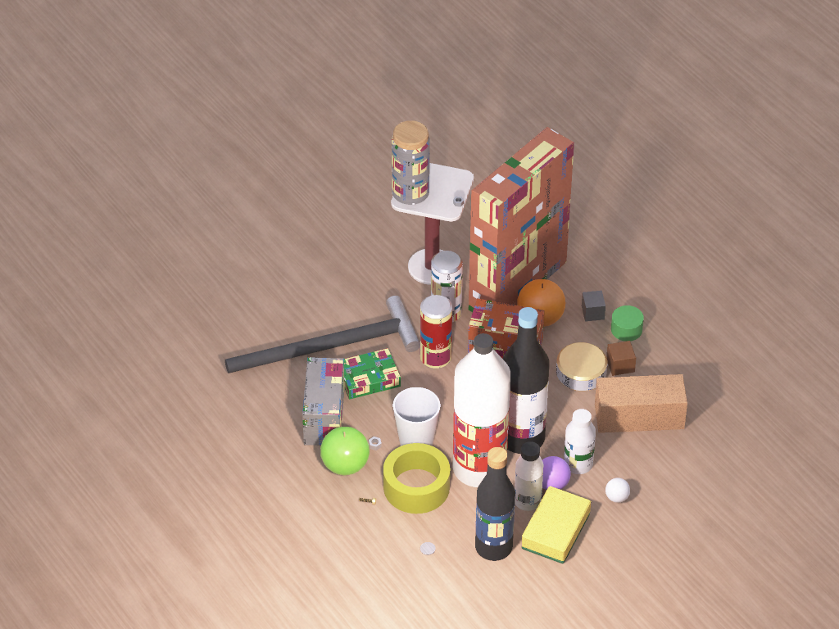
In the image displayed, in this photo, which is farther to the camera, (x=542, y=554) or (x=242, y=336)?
(x=242, y=336)

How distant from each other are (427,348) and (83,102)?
35.66 inches

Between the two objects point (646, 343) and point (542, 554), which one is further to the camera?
point (646, 343)

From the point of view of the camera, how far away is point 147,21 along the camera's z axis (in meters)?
5.135

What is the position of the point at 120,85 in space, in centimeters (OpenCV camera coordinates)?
(-55.5, -42.6, 501.6)

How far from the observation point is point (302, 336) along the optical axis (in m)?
4.602

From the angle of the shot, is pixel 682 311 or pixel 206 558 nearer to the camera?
pixel 206 558

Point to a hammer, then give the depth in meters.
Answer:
[334,340], 4.566 meters

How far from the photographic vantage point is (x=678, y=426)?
4460 millimetres

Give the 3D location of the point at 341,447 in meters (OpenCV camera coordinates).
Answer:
(-0.126, 0.215, 4.349)

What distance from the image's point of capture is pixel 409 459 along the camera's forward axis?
172.67 inches

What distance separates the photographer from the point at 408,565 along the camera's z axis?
4.278 meters

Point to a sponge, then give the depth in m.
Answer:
[555,524], 4.290 m

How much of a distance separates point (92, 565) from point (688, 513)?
0.957m

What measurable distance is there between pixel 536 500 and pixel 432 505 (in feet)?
0.550

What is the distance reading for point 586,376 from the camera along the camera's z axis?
4.498 meters

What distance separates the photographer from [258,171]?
191.60 inches

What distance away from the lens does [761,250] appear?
15.553ft

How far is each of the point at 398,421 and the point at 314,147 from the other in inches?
28.99
